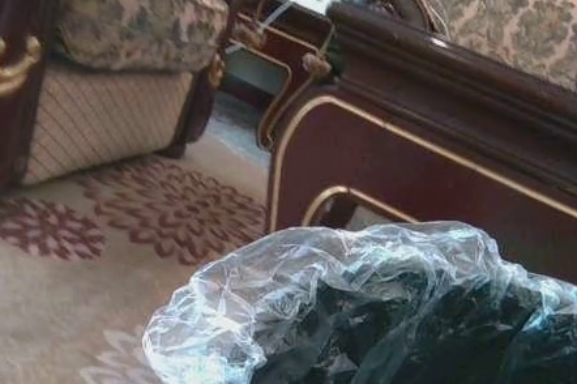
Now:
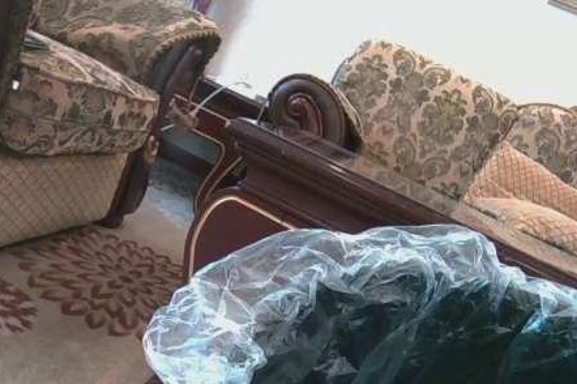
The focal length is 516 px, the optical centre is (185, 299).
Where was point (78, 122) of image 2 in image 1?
[146, 30]
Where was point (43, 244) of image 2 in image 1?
[106, 173]
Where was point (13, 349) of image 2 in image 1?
[84, 276]
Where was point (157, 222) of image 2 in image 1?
[220, 154]
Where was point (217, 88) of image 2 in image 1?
[284, 3]
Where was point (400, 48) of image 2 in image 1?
out of view
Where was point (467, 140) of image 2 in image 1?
[572, 51]
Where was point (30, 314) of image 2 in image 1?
[99, 241]
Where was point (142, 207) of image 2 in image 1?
[204, 137]
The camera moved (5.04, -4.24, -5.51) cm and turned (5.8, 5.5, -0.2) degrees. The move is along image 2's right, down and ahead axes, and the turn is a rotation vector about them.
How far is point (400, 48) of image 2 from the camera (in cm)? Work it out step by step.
Same point in image 1: out of view, so can't triangulate
Estimated depth: about 223.2 cm
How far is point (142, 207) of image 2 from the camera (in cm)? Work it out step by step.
Same point in image 1: (204, 137)
Lens distortion: small
With the camera's turn undone = (204, 137) rotated by (-5.8, -5.5, 0.2) degrees = (155, 193)
Shift in y = 193 - 207 = -14 px
Pixels from centre = 193 - 299 = -106 px
Depth = (focal length * move down - pixels from centre * move ahead) / shift = (516 * (-4.24) - (-106) * (-5.51)) / (-14) = (-2187.84 - 584.06) / (-14) = -2771.9 / (-14) = 198.0 cm
